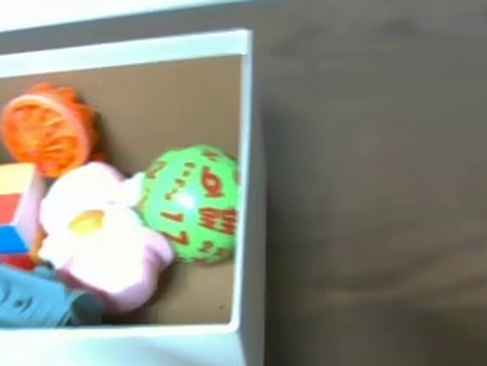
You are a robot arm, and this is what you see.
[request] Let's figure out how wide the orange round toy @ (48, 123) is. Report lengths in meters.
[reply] approx. 0.053 m
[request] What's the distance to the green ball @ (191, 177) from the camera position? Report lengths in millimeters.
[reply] approx. 289 mm
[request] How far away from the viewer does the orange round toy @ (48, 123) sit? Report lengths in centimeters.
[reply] approx. 31.6 cm
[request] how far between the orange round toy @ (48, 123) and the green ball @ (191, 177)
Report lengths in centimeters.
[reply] approx. 9.2 cm
